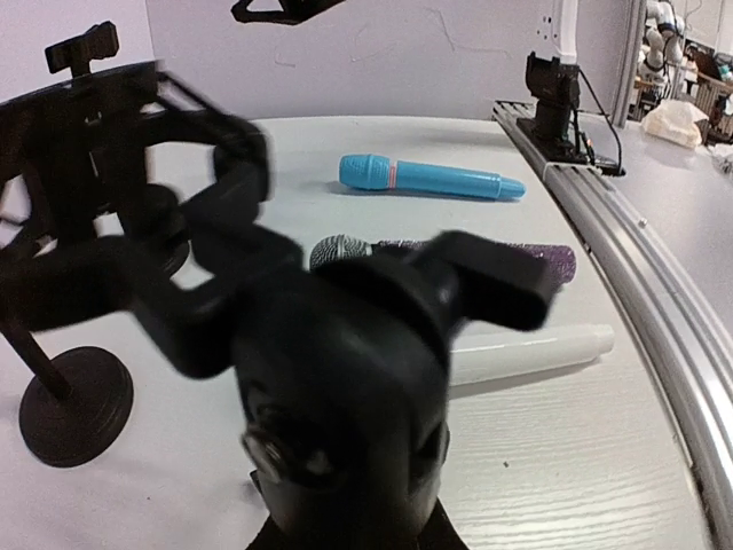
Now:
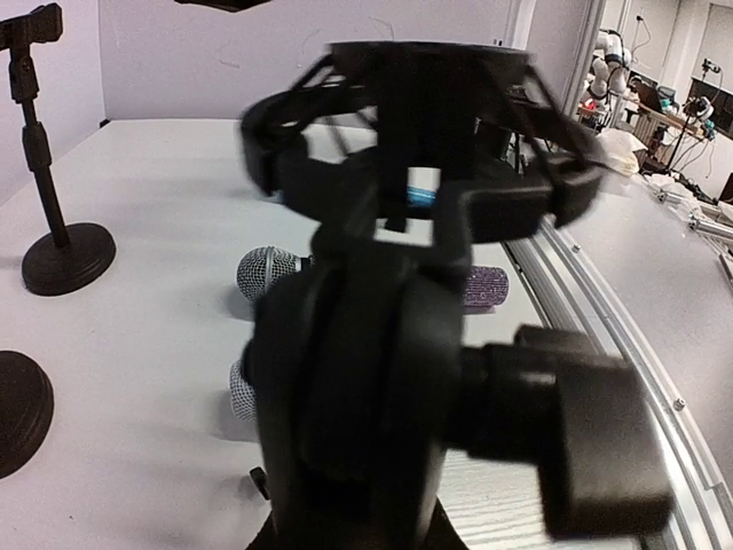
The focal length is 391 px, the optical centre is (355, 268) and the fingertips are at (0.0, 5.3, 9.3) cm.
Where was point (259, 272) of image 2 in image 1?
[331, 259]
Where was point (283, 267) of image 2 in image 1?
[354, 253]
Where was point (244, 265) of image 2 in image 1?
[316, 254]
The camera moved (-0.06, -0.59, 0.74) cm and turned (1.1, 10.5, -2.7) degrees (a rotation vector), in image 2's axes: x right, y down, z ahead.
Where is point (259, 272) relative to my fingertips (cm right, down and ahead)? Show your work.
Same point in image 1: (331, 259)
Lens distortion: small
Corrected for the turn = (331, 259) rotated by (-1.1, -10.5, 2.7) degrees = (258, 263)
Disparity in y = 263 - 272 = -9 px, too small to triangulate
Depth: about 29.9 cm
Right of the camera: about -7.5 cm
Down from the camera: about 0.3 cm
Offset = (right, down, depth) - fingertips = (-7.5, 0.3, 29.9) - (0.0, 5.3, 9.3) = (-7.5, -5.0, 20.6) cm
Between the fingers? no
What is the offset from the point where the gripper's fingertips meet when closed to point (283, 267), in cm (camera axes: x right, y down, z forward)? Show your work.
Same point in image 1: (354, 253)
Lens distortion: small
Corrected for the turn = (354, 253) rotated by (-1.1, -10.5, 2.7) degrees = (282, 259)
Disparity in y = 259 - 267 = -8 px, too small to triangulate
Depth: about 30.3 cm
Right of the camera = (x - centre x) * depth / focal length = (283 - 355) * 30.3 / 391 = -5.6 cm
Down from the camera = (y - centre y) * depth / focal length = (267 - 268) * 30.3 / 391 = -0.1 cm
Offset = (right, down, depth) - fingertips = (-5.6, -0.1, 30.3) - (0.0, 5.3, 9.3) = (-5.6, -5.4, 21.0) cm
Between the fingers? no
